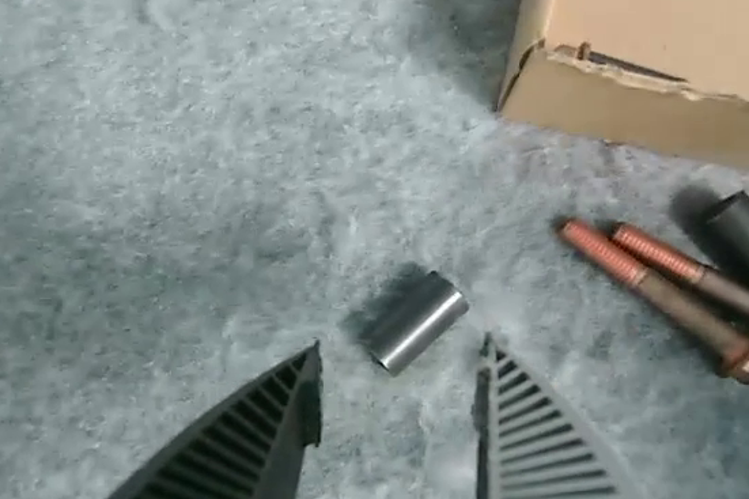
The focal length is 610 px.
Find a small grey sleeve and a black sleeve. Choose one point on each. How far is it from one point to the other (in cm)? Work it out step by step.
Small grey sleeve: at (413, 321), depth ≈ 19.3 cm
Black sleeve: at (742, 233), depth ≈ 19.2 cm
Offset in the image plane ≈ 10.6 cm
Depth offset = 19.3 − 19.2 = 0.1 cm
Total distance = √(offset in the image plane² + depth offset²) = √(10.6² + 0.1²) = 10.6 cm
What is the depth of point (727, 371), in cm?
19.0
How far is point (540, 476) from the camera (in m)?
0.09
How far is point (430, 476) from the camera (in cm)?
19.5
